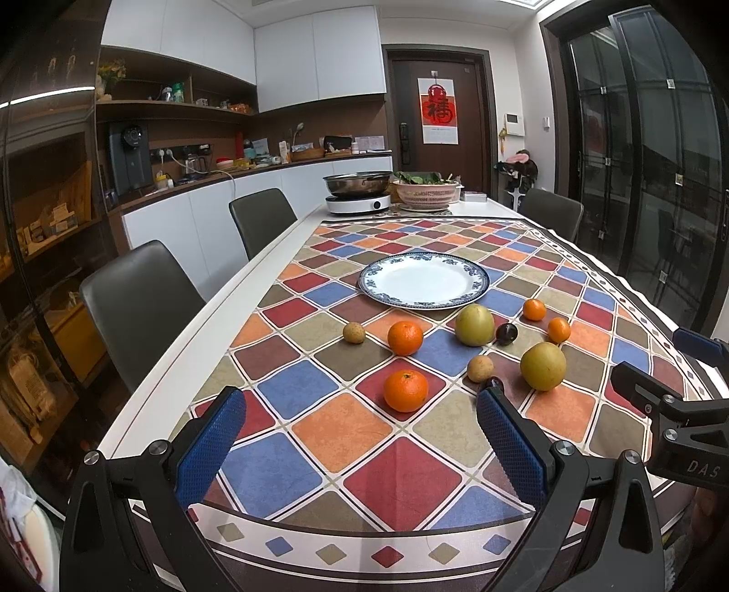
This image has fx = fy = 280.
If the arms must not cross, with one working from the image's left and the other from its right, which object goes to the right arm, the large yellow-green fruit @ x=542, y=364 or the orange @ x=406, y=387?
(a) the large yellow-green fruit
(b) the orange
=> a
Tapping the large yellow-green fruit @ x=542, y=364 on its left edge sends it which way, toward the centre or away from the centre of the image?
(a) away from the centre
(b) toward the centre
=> a
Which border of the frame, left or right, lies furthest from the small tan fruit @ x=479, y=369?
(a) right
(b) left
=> b
